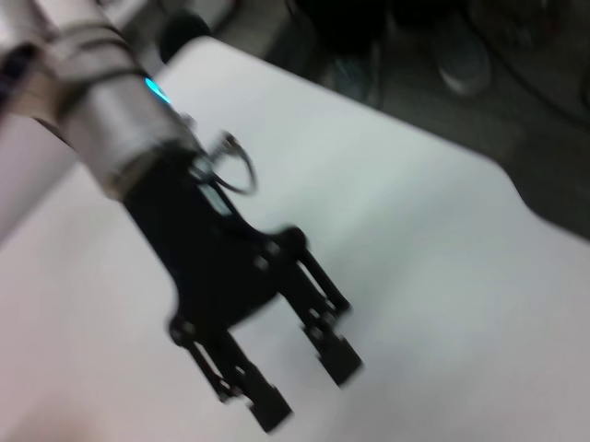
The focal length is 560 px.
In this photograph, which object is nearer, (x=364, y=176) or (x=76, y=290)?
(x=364, y=176)

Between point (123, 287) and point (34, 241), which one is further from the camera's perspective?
point (34, 241)

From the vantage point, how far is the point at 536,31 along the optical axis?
141.5cm

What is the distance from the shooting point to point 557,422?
31.0cm

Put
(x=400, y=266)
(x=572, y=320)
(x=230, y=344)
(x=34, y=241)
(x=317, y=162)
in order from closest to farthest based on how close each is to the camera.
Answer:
(x=230, y=344) → (x=572, y=320) → (x=400, y=266) → (x=317, y=162) → (x=34, y=241)

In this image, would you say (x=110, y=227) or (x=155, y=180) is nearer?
(x=155, y=180)

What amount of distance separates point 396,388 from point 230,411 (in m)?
0.121

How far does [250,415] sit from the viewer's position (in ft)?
1.282

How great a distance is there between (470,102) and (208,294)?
129.1cm

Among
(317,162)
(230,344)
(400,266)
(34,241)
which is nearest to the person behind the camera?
(230,344)

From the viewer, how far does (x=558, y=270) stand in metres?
0.350

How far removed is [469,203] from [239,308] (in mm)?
214

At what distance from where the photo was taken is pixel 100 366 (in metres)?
0.471

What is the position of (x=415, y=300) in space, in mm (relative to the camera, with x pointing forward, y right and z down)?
(380, 85, 52)

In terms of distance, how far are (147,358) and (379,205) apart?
221mm

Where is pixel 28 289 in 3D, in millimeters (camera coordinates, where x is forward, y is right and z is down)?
(559, -257, 66)

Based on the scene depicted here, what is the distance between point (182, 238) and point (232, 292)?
3.5 centimetres

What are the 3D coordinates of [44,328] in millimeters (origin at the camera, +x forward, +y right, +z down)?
(522, -225, 97)

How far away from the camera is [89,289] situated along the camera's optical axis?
0.521m

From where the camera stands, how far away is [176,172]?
26.4 cm

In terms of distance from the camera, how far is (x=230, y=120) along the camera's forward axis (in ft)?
1.816

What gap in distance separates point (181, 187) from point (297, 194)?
214 millimetres

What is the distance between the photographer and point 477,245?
380 mm
